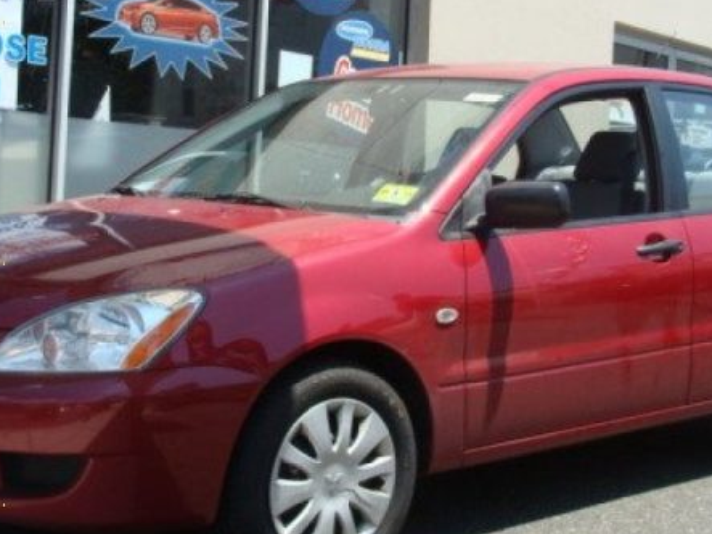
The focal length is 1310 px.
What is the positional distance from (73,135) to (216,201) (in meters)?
2.98

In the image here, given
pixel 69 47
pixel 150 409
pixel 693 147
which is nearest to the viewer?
pixel 150 409

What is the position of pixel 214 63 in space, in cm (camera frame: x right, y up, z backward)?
(-89, 128, -818)

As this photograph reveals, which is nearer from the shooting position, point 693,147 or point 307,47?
point 693,147

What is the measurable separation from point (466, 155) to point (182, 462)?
1.51m

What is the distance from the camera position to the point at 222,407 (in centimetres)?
361

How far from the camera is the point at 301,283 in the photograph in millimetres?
3817

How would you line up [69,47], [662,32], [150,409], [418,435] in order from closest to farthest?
[150,409]
[418,435]
[69,47]
[662,32]

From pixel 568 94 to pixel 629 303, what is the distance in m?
0.80

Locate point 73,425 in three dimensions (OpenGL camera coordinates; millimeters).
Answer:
(-750, -419, -3477)

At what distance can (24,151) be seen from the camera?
7.12 m

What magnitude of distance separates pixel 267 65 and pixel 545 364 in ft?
14.9

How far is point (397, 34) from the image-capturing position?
9.63 meters

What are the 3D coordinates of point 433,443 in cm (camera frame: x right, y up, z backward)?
(24, -56, -422)

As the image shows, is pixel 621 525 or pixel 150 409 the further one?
pixel 621 525

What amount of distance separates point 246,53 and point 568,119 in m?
3.68

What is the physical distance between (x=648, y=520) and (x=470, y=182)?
1.52 meters

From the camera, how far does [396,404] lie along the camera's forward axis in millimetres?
4051

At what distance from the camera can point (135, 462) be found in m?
3.51

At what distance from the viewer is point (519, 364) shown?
14.5 ft

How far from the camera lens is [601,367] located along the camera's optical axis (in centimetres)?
470

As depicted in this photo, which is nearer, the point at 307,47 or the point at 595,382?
the point at 595,382

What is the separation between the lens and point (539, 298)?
14.6ft
